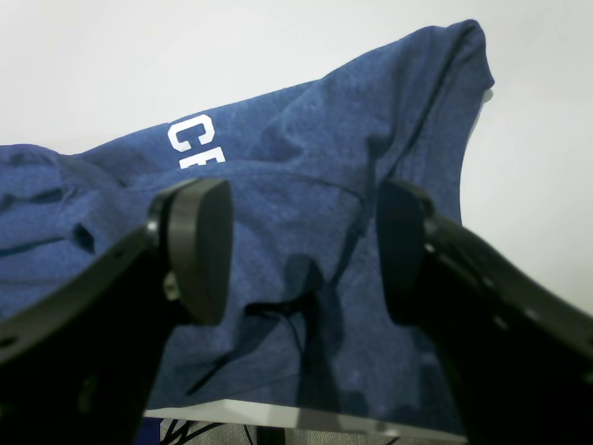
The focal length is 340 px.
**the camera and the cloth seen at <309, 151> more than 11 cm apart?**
yes

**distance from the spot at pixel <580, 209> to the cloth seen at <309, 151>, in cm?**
Straight line: 15.4 cm.

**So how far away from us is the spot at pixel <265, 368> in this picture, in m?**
About 0.213 m.

